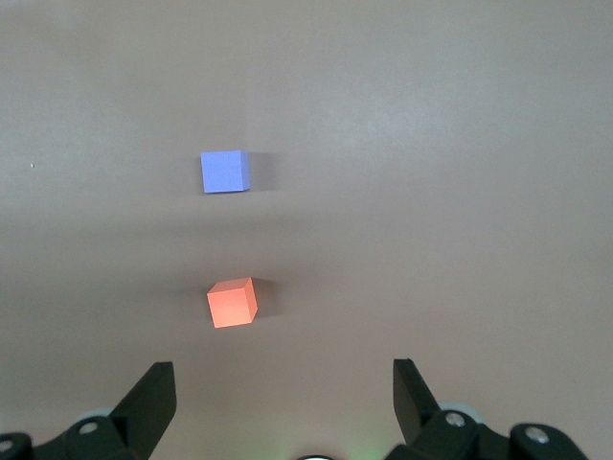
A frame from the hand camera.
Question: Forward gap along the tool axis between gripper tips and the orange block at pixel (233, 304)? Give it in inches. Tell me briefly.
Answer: Still 16.6 inches.

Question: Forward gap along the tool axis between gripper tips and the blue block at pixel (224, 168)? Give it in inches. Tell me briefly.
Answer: Still 16.0 inches.

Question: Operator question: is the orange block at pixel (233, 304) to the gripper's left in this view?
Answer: Yes.

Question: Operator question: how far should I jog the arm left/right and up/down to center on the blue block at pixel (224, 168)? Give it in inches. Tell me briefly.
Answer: 4.4 inches left and 4.3 inches up.

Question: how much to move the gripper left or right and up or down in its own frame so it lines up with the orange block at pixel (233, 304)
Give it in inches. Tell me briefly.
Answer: Go 4.2 inches left and 4.2 inches down.

